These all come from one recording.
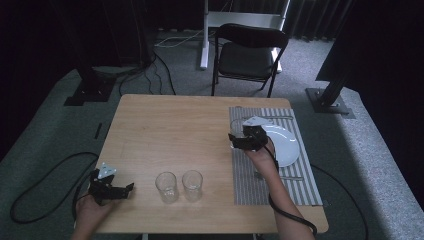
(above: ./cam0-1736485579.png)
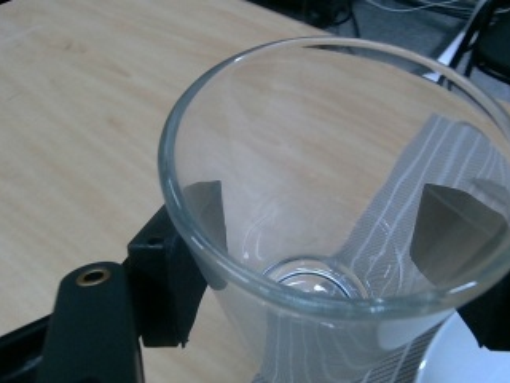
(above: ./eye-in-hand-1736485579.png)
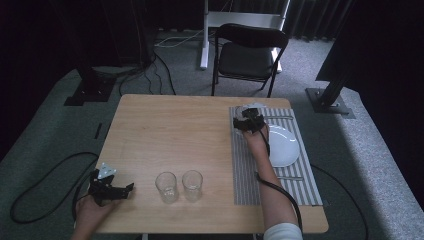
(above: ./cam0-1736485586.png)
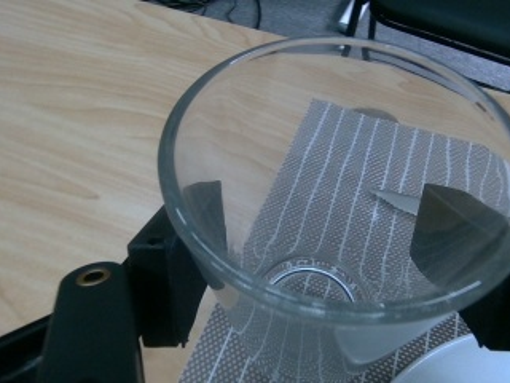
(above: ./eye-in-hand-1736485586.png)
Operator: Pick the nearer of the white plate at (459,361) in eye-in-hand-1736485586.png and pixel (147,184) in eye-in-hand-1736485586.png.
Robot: the white plate at (459,361) in eye-in-hand-1736485586.png
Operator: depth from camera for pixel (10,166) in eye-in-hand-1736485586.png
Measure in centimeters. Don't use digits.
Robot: twenty-two centimetres
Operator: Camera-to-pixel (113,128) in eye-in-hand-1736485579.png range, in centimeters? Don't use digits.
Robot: thirty-one centimetres
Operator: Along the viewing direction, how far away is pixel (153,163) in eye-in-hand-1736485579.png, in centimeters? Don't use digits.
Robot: twenty-eight centimetres
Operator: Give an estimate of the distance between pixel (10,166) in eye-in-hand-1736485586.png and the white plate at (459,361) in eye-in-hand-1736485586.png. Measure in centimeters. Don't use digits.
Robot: twenty-seven centimetres
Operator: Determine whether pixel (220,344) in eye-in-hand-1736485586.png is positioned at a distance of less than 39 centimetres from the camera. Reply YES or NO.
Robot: YES
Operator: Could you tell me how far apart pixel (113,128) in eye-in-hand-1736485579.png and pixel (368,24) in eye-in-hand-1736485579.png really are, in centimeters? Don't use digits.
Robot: one hundred forty-six centimetres
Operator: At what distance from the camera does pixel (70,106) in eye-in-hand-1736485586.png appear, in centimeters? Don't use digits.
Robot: twenty-five centimetres
